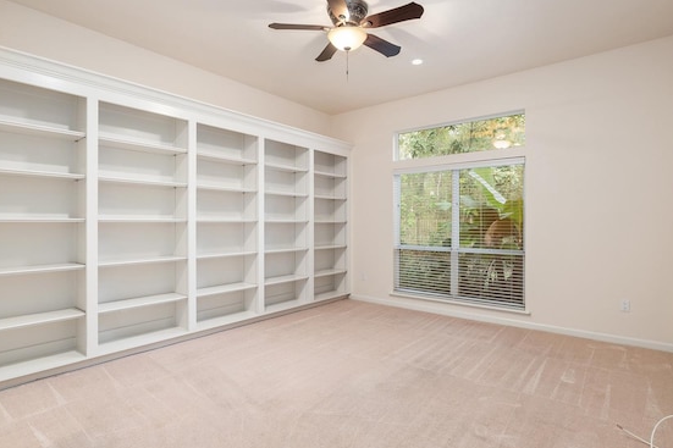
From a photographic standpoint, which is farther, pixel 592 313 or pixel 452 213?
pixel 452 213

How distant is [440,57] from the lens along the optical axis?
12.8 ft

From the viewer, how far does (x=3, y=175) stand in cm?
291

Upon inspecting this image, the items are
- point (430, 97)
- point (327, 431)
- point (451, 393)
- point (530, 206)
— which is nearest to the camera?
point (327, 431)

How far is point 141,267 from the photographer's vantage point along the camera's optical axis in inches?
147

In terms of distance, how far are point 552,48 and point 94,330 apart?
16.4ft

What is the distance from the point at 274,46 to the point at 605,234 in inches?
153

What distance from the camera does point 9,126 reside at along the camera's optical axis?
2.77 meters

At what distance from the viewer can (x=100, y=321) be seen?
349cm

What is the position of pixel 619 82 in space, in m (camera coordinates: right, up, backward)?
(2.85, 1.43, -3.66)

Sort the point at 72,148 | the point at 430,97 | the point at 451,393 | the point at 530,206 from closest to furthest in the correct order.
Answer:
1. the point at 451,393
2. the point at 72,148
3. the point at 530,206
4. the point at 430,97

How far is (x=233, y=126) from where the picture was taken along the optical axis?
13.7ft

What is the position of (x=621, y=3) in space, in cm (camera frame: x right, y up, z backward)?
(227, 176, -289)

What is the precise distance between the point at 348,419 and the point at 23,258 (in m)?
2.88

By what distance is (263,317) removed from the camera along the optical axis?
4.55 meters

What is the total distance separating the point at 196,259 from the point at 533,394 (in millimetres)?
3243

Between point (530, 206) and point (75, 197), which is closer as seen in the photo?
point (75, 197)

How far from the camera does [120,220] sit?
3.31 metres

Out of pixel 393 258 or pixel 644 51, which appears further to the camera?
pixel 393 258

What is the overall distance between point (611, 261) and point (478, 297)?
57.5 inches

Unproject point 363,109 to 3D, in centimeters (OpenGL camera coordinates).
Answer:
(42, 179, -571)

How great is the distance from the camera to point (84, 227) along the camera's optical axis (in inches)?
122

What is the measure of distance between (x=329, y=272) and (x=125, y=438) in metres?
3.66
